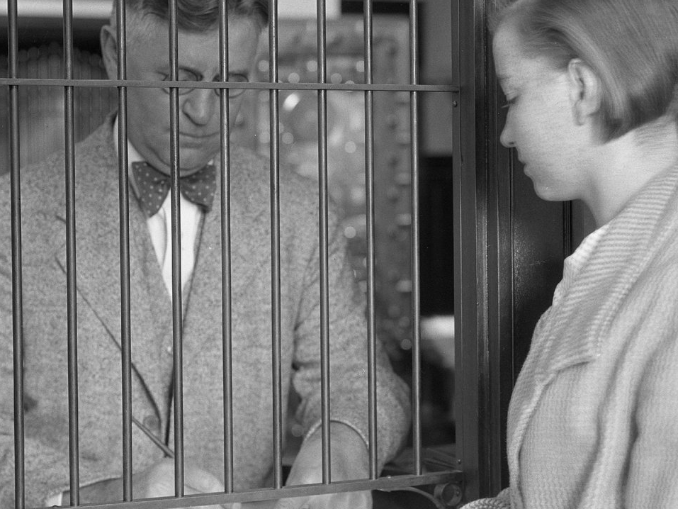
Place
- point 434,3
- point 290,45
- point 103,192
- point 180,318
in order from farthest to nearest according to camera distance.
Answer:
point 290,45 > point 434,3 > point 103,192 > point 180,318

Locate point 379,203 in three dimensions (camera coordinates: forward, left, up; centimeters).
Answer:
(418, -12, 15)

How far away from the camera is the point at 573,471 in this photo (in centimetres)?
144

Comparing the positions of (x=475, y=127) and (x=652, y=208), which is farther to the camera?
(x=475, y=127)

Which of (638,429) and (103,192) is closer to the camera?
(638,429)

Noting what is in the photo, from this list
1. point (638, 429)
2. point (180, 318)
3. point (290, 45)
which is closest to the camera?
point (638, 429)

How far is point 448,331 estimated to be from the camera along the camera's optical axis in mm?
3502

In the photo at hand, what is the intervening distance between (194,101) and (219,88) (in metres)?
0.37

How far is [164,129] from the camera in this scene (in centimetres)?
221

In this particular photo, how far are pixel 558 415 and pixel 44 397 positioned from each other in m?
1.00

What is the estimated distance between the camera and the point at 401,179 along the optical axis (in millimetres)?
4057

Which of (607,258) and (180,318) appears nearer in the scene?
(607,258)

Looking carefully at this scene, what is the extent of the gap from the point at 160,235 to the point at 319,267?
327mm

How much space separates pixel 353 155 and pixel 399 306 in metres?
0.57

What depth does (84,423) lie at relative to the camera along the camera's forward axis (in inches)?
85.5

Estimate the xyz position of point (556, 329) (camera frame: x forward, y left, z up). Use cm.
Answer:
(151, -23, -8)

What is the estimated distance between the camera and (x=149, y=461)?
217 cm

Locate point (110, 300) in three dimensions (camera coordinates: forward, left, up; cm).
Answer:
(218, 34, -7)

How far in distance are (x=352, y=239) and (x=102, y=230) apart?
1.96 metres

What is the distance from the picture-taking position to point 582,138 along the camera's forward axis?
151 cm

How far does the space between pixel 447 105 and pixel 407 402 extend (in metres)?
1.40

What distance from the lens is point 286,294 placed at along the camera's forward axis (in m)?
2.27

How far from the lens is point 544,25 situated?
4.86 ft
